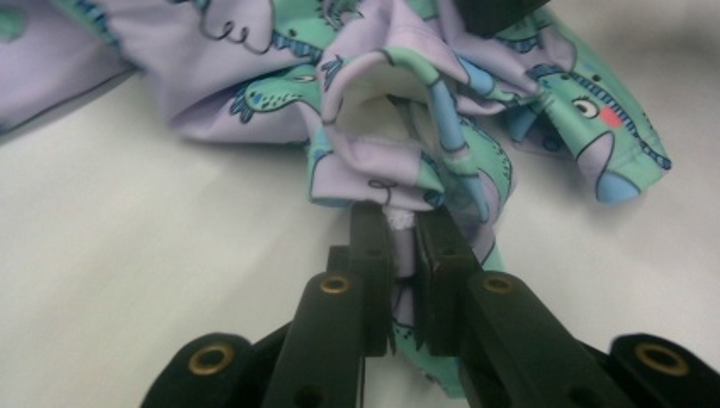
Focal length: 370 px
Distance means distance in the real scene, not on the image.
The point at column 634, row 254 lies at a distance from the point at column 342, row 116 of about 143 mm.
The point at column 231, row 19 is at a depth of 137 mm.
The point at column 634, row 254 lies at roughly 157 mm from the camera.
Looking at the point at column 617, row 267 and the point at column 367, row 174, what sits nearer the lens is the point at column 367, row 174.
